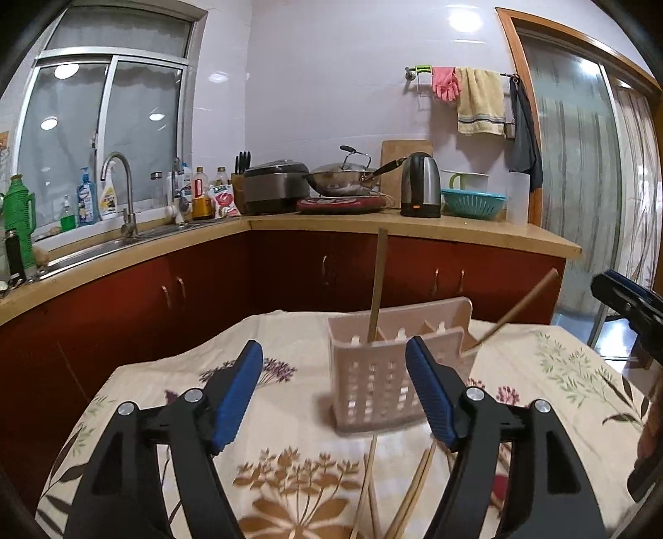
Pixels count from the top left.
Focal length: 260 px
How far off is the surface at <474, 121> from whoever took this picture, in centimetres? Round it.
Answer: 83 cm
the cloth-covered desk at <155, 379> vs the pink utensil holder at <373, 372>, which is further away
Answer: the cloth-covered desk
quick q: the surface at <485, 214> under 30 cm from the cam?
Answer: no
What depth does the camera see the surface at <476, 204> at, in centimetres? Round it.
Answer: 81 cm
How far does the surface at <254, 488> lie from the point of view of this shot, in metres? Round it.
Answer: 0.19 m
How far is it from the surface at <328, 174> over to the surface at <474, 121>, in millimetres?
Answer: 710 mm
